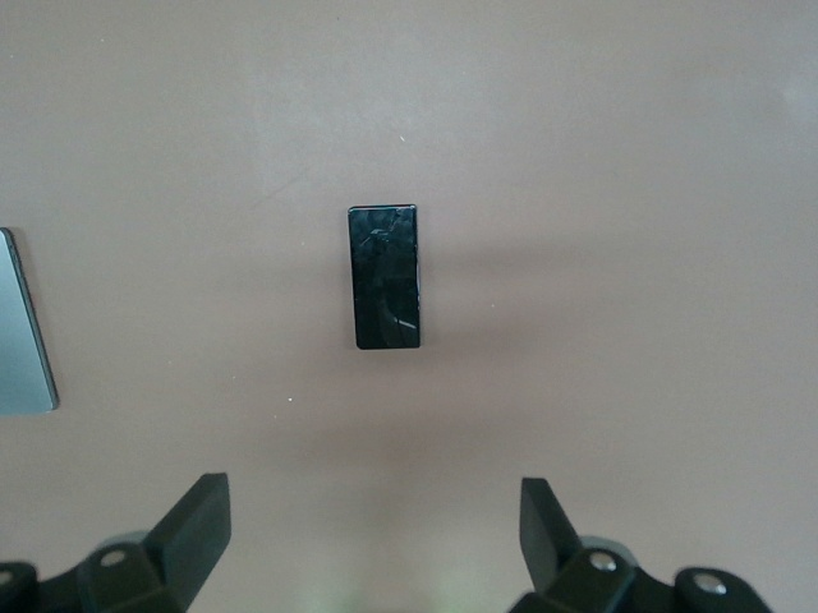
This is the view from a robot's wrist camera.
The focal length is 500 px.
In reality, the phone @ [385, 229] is 7.0 centimetres wide.
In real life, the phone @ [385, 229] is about 15.7 centimetres long.
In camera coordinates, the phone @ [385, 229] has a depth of 52.3 centimetres.
